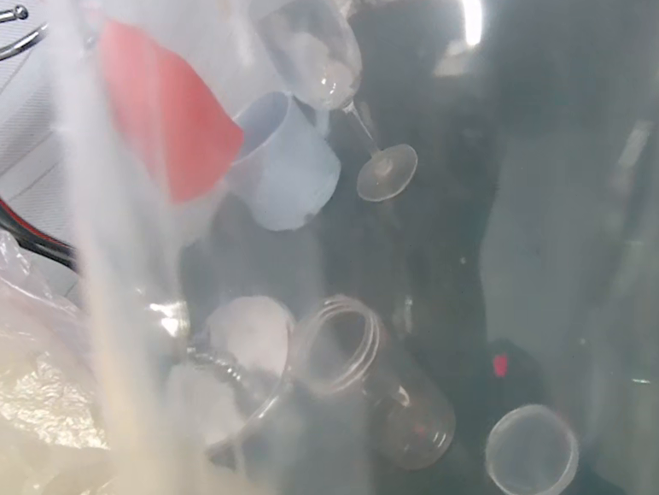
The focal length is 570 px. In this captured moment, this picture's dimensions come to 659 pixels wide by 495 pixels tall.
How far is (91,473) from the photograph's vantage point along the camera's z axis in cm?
17.1

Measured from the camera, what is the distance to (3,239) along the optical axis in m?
0.26

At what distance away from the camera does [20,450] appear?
0.17m

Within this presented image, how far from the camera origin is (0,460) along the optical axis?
16.2 cm
